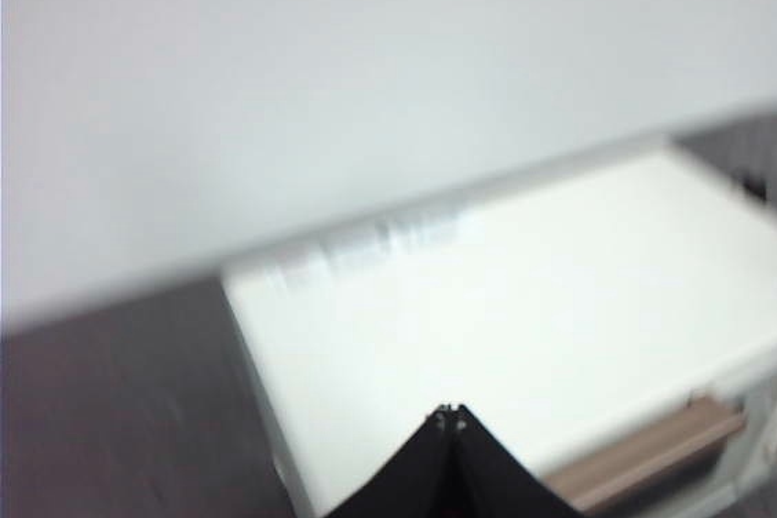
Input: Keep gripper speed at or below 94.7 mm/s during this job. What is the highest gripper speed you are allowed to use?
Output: 94.7 mm/s
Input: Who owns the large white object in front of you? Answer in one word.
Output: Unknown
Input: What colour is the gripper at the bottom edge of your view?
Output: Black
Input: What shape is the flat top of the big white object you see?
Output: The flat top is rectangular.
Input: What's the horizontal offset of the spot at pixel x=551, y=327 from the tool tip in this view? Report lengths in centimeters. Reply in plain English.
Output: I need to move sideways to line up with the spot at pixel x=551, y=327, and the move is 5.6cm right.
Input: How much more must the gripper move forward for its fingers to be level with the spot at pixel x=551, y=327? Report lengths in centimeters. Reply in plain English.
Output: For the fingertips to be even with the spot at pixel x=551, y=327, the arm must advance 22.4cm.
